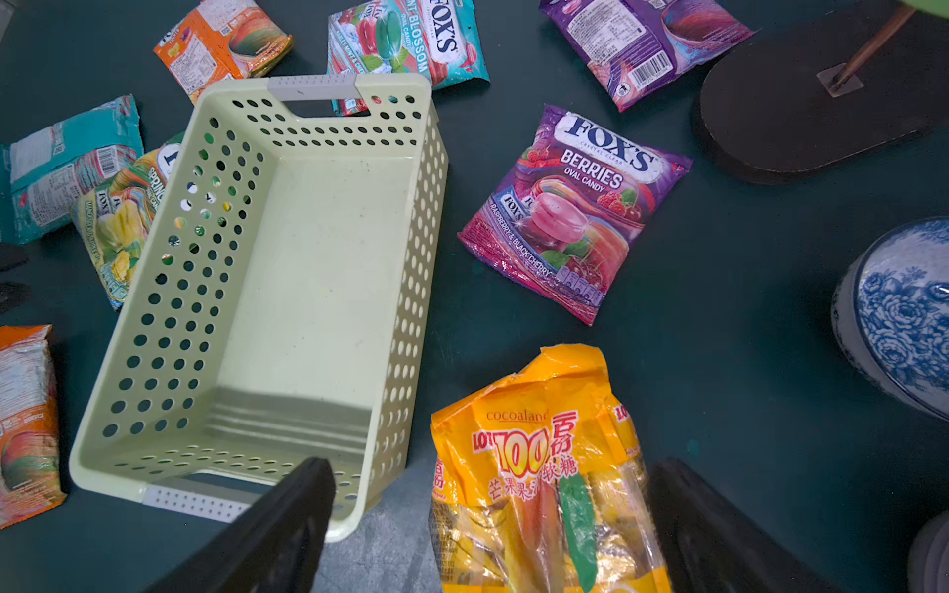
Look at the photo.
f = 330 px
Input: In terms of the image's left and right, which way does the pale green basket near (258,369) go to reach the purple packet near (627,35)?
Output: right
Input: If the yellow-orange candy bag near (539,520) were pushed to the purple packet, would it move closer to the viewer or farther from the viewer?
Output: farther
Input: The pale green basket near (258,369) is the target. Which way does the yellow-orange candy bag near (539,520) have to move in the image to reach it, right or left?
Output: left
